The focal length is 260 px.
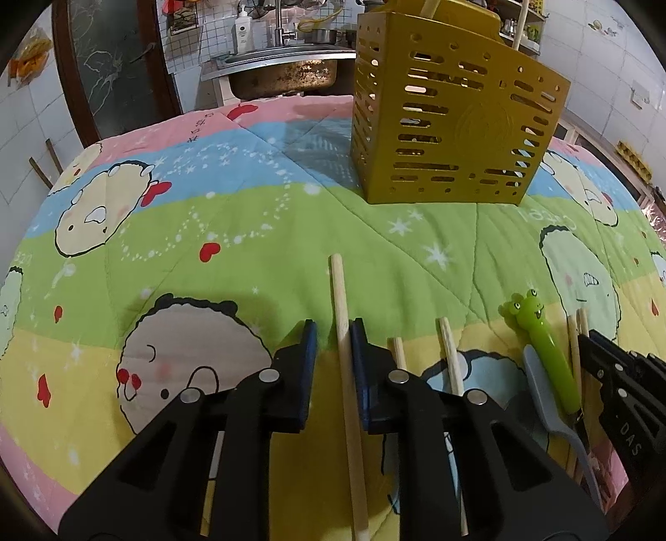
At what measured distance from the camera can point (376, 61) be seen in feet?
0.352

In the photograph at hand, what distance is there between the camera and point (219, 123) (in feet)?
0.828

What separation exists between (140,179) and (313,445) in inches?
10.62

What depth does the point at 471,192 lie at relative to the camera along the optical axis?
17.5 cm

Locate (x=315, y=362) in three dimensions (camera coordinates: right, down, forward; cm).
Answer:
(-0.8, 4.5, 11.2)

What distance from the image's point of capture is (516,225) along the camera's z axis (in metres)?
0.165

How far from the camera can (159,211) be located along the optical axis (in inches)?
6.58

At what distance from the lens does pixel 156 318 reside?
119 mm

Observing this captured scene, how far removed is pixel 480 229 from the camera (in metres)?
0.161

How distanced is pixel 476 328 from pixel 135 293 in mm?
202

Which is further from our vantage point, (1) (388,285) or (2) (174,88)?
(2) (174,88)

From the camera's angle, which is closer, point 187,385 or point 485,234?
point 187,385

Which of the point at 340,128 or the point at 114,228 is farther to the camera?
the point at 340,128

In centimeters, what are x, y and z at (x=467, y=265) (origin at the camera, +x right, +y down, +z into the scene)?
(8.2, 0.0, 14.3)

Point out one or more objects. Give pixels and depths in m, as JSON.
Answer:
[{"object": "pale wooden chopstick", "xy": [339, 291], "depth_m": 0.131}, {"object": "steel sink", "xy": [283, 75], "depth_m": 0.747}, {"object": "yellow slotted holder", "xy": [450, 124], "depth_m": 0.129}]

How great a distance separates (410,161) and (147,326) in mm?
189

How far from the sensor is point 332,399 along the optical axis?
0.336 ft

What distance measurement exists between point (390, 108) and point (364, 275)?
0.095 metres
